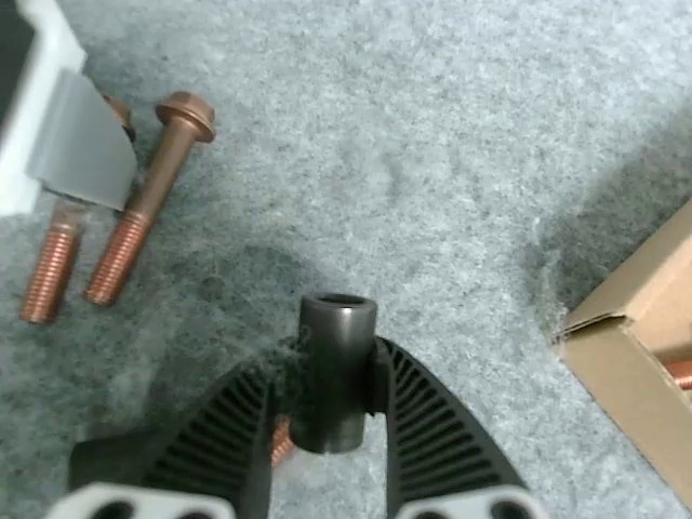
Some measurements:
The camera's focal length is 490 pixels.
Judging by depth only, is the surface at x=661, y=61 nearer to the viewer than the surface at x=531, y=152?
no
How far away from the viewer does the surface at x=375, y=16 sit?
20.2 cm
Estimate how far from the lens the surface at x=636, y=58 is.
22.6 cm
Please give distance of the surface at x=529, y=290 from the surface at x=26, y=428.
16.0 cm
